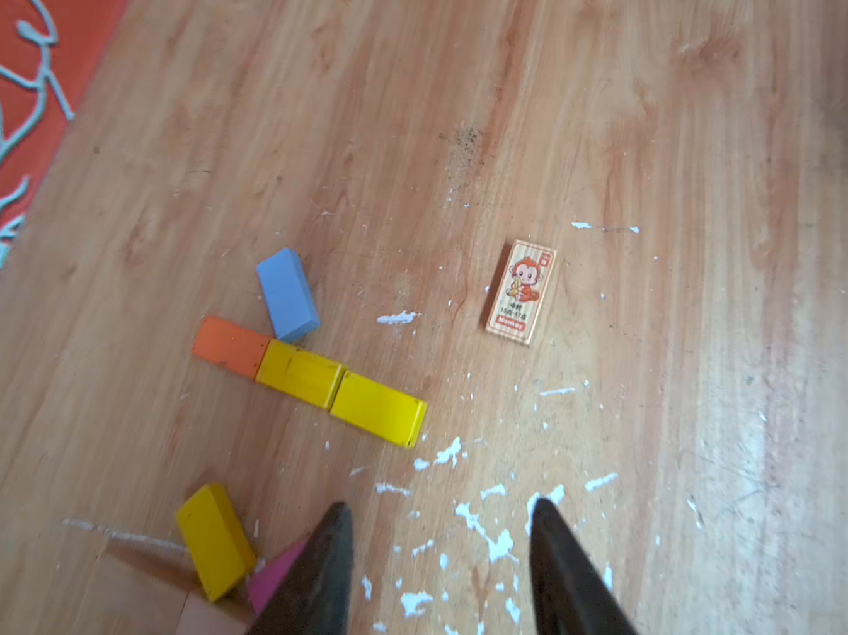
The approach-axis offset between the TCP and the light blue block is 22.2 centimeters.
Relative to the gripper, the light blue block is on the left.
